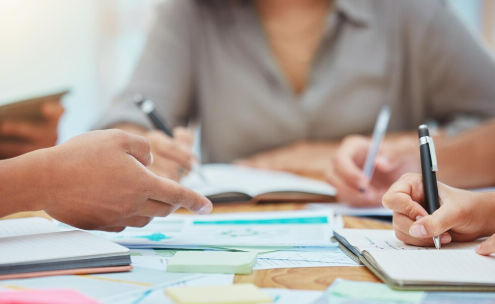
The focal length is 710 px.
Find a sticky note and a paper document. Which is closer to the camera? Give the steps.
Sticky note: pixel (212, 262), depth ≈ 66.1 cm
Paper document: pixel (231, 229), depth ≈ 83.6 cm
Comparison: 66.1 < 83.6
Closer to the camera: sticky note
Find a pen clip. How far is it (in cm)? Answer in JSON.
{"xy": [432, 154], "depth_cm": 73.9}
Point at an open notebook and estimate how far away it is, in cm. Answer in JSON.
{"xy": [256, 186], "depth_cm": 115.6}
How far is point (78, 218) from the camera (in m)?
0.704
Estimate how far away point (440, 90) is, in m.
1.576
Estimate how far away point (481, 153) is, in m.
1.187
